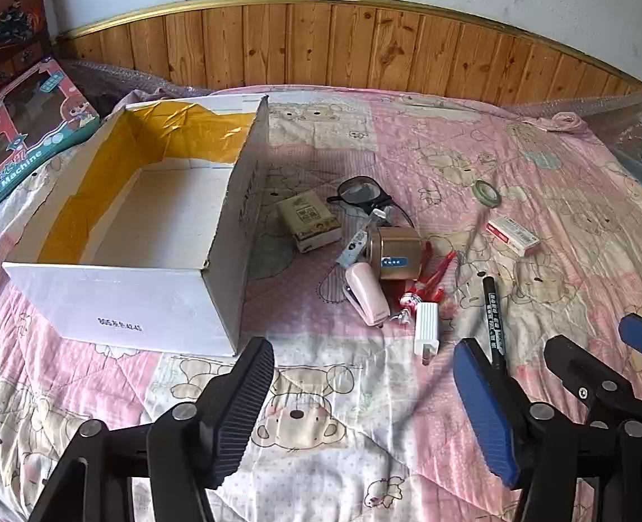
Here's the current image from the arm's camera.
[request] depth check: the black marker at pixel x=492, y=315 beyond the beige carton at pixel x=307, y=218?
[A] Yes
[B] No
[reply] [B]
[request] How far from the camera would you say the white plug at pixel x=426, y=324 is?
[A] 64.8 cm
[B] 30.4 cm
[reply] [B]
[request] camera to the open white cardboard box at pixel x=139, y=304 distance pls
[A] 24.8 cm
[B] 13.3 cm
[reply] [A]
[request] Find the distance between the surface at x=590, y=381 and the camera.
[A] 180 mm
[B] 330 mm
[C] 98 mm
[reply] [C]
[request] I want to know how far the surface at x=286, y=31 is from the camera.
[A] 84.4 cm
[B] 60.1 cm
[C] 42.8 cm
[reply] [B]
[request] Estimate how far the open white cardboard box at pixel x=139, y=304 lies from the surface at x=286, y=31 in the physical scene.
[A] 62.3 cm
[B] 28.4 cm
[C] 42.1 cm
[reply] [A]
